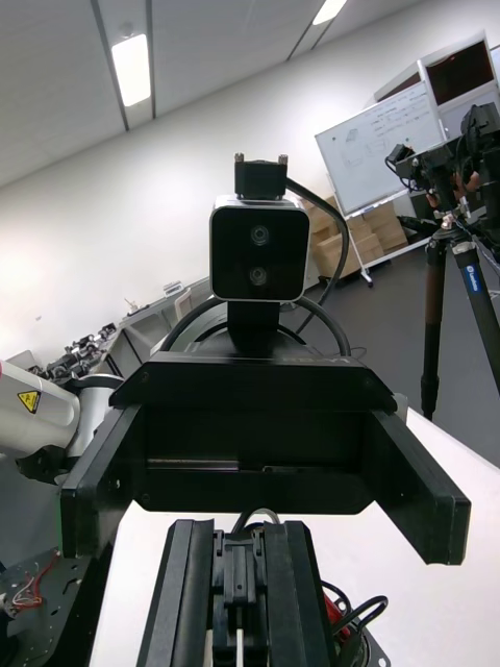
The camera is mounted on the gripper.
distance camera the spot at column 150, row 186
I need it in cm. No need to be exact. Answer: roughly 483 cm
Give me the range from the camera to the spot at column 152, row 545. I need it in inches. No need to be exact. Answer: roughly 34 in
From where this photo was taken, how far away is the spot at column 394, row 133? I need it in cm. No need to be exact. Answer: roughly 417 cm
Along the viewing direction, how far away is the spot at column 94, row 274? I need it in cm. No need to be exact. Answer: roughly 486 cm
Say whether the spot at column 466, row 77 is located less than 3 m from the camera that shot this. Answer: no
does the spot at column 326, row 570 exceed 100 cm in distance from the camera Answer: no
